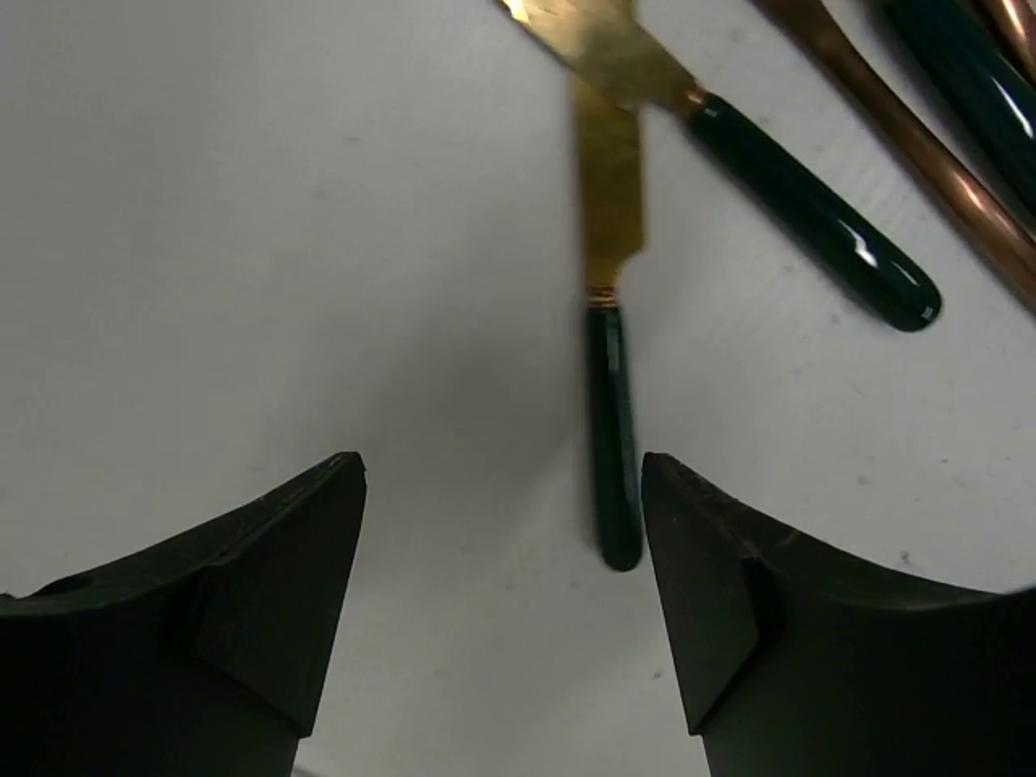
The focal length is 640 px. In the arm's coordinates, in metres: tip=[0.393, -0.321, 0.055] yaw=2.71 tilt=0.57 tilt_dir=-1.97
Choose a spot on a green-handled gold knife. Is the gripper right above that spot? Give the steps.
Green-handled gold knife: pixel (606, 128)
Spot straight below the gripper: (504, 421)
Gap right in the picture ≈ 0.026 m
Gap up in the picture ≈ 0.076 m
Picture right, in the arm's axes = (cos(yaw), sin(yaw)) = (cos(2.71), sin(2.71)) = (-0.908, 0.418)
Picture up, in the arm's axes = (-sin(yaw), cos(yaw)) = (-0.418, -0.908)
Move = gap right × picture right + gap up × picture up = 0.026 × (-0.908, 0.418) + 0.076 × (-0.418, -0.908) = (-0.055, -0.058) m
New position = tip + move = (0.393, -0.321) + (-0.055, -0.058) = (0.338, -0.379) m
Length of the move = √((-0.055)² + (-0.058)²) = 0.080 m
Lined up (within 0.02 m)? 0.080 ≥ 0.02, so no
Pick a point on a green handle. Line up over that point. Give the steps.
Green handle: pixel (879, 274)
Spot straight below the gripper: (504, 421)
Gap right in the picture ≈ 0.093 m
Gap up in the picture ≈ 0.042 m
Picture right, in the arm's axes = (cos(yaw), sin(yaw)) = (cos(2.71), sin(2.71)) = (-0.908, 0.418)
Picture up, in the arm's axes = (-sin(yaw), cos(yaw)) = (-0.418, -0.908)
Move = gap right × picture right + gap up × picture up = 0.093 × (-0.908, 0.418) + 0.042 × (-0.418, -0.908) = (-0.102, 0.001) m
New position = tip + move = (0.393, -0.321) + (-0.102, 0.001) = (0.291, -0.320) m
Length of the move = √((-0.102)² + 0.001²) = 0.102 m
Lined up before the move (within 0.02 m)? 0.102 ≥ 0.02, so no
